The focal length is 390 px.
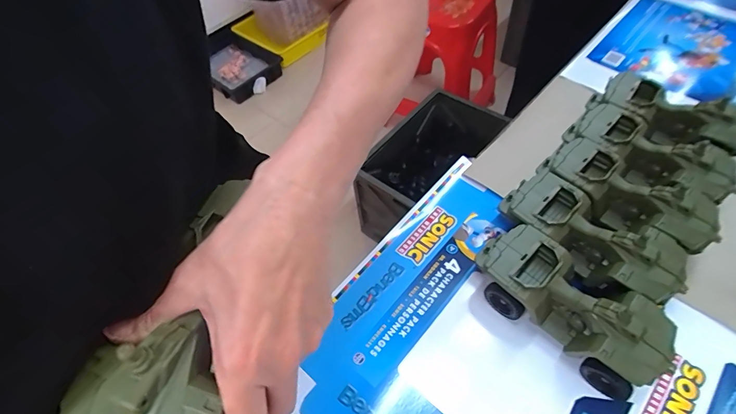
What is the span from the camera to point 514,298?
0.391 meters

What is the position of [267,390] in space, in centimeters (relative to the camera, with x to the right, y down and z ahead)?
(-4.9, 8.9, 18.9)

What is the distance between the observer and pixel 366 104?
23.0cm

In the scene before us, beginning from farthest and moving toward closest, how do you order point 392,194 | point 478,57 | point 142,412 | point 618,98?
point 478,57
point 392,194
point 618,98
point 142,412

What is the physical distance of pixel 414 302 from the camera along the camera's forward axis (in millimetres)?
457

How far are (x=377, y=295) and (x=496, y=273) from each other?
0.466ft

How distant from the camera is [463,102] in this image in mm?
1209

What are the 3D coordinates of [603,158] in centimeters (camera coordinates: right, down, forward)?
(28.7, -5.9, 47.6)

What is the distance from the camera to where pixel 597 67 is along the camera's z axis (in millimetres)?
672

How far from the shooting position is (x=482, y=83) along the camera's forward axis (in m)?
1.651

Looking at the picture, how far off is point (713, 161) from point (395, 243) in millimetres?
381

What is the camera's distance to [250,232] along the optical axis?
0.609 feet

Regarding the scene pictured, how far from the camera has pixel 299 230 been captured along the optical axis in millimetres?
194

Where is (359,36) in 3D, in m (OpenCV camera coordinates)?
(-0.005, -0.108, 0.246)

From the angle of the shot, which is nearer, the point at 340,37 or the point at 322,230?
the point at 322,230

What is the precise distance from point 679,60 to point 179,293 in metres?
0.833

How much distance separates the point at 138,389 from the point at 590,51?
83.6 cm

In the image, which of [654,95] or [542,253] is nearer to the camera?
[542,253]

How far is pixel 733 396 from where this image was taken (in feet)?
1.232

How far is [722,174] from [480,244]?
0.922 ft

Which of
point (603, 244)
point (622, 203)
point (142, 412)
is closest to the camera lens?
point (142, 412)

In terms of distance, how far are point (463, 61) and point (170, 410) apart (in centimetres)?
141.9

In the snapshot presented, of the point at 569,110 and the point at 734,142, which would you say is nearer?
the point at 734,142
